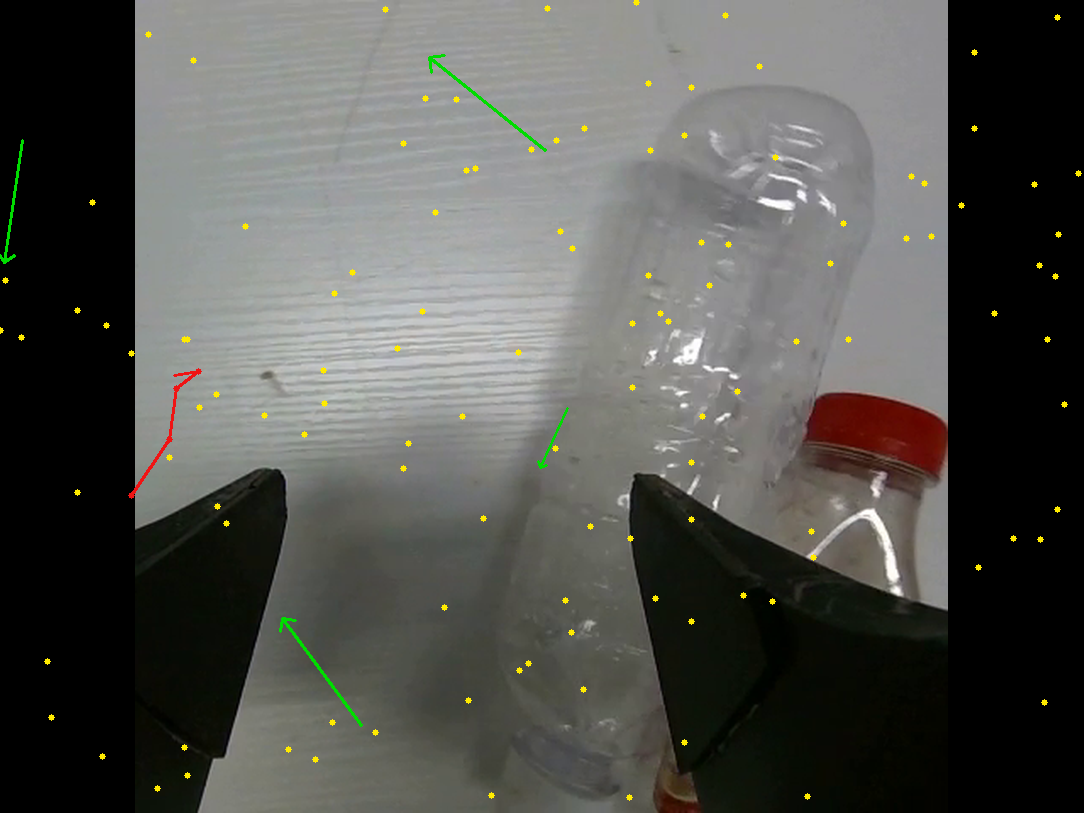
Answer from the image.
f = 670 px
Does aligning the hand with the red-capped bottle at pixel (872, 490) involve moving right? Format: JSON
{"result": true}
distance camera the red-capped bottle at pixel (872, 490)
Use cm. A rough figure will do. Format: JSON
{"result_cm": 19}
